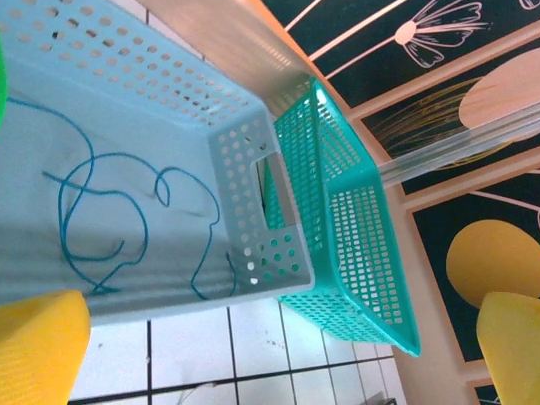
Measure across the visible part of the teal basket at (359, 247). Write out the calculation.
Real span ≈ 33.6 cm
Edges: (298, 101), (355, 340)
Span in the image = √((355 - 298)² + (340 - 101)²) = 246 px
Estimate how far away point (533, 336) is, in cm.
7.6
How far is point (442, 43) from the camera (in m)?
0.60
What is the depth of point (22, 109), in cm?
27.1
